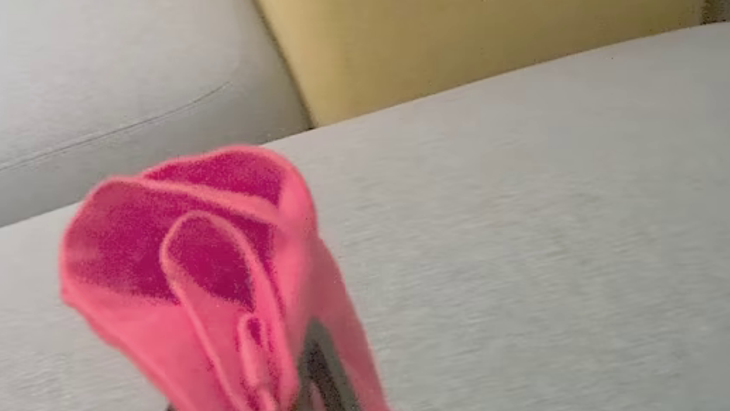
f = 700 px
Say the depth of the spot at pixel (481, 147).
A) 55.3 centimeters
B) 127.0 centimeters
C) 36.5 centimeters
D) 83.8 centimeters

C

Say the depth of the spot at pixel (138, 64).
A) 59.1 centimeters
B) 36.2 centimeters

A

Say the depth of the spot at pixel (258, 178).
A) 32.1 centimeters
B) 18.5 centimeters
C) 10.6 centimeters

C

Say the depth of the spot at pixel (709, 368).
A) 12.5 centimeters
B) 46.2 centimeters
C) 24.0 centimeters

C

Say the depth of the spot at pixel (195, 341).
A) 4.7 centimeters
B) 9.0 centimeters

B

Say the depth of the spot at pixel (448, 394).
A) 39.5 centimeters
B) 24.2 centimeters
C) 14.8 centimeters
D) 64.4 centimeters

B

